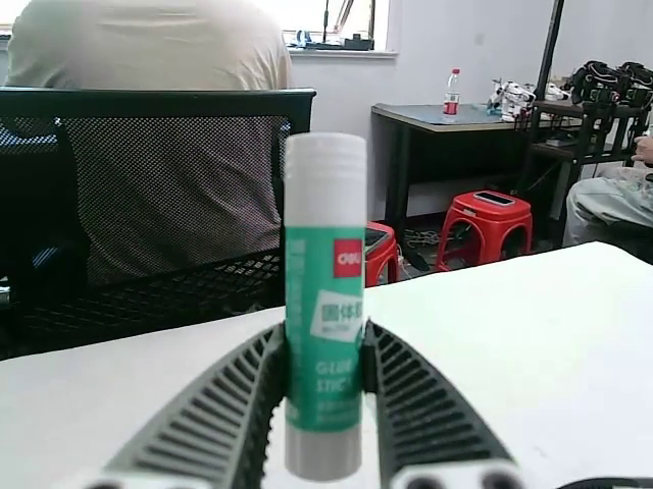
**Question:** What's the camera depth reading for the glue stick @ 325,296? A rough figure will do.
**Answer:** about 12 cm

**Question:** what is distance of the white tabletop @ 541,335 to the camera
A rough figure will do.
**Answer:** about 52 cm

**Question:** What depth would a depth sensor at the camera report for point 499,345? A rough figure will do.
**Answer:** about 50 cm

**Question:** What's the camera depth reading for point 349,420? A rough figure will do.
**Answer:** about 12 cm

